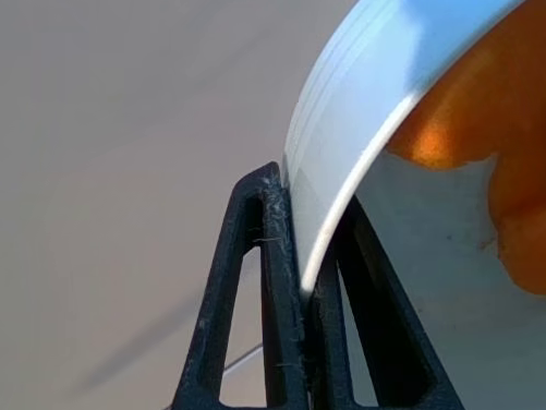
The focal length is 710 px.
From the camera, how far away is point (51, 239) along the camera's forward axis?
10.42 inches

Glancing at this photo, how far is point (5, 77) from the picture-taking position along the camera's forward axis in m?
0.225

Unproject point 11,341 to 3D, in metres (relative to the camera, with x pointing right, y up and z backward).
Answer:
(-0.098, -0.051, -0.258)

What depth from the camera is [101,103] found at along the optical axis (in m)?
0.269

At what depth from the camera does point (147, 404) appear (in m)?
0.362

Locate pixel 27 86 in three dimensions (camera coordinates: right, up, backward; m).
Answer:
(-0.082, 0.040, -0.234)

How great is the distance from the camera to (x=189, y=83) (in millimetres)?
319

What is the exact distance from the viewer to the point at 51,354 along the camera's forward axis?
28.3 centimetres

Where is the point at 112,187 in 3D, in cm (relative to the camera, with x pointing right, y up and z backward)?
(-6.6, 0.7, -28.9)

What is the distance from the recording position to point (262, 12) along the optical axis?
0.360 metres

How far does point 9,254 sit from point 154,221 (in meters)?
0.086

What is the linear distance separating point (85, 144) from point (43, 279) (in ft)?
0.178

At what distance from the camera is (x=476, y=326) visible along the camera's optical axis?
0.645 ft

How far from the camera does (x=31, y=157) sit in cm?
24.3

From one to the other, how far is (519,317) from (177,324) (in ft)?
0.682
